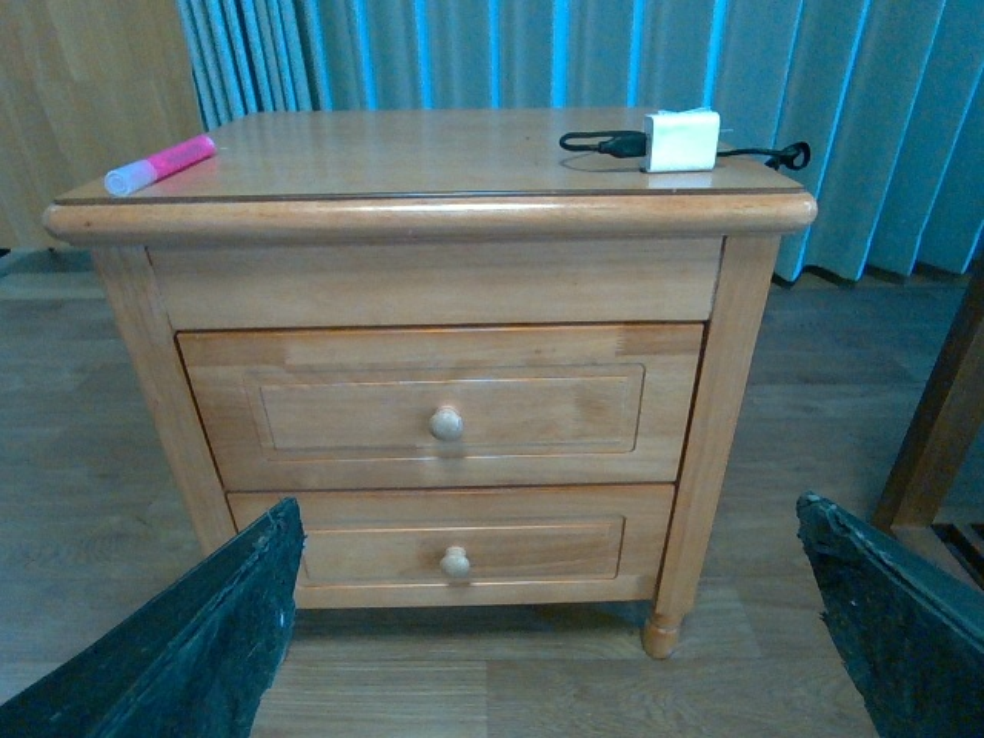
The horizontal direction the round pale knob at x=445, y=423 must move in the image to reach the white charger block at x=681, y=139 is right.
Toward the round pale knob at x=445, y=423, the white charger block at x=681, y=139 must move in the image in this vertical direction: down.
